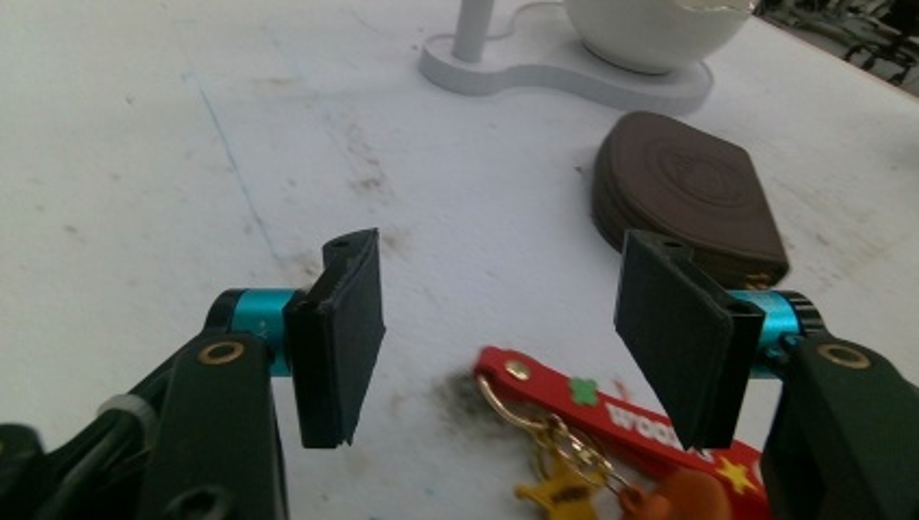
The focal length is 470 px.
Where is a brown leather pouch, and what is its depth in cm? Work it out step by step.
Location: (683, 196)
Edge pixels: (595, 167), (777, 229)
Size in the image = √((777 - 595)² + (229 - 167)²) = 192 px
Actual size ≈ 8.8 cm
Depth = focal length × actual size / size in the image = 470 × 8.8 / 192 = 21.5 cm
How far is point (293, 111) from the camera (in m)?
0.248
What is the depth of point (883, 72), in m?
2.855
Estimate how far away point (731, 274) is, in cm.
20.6
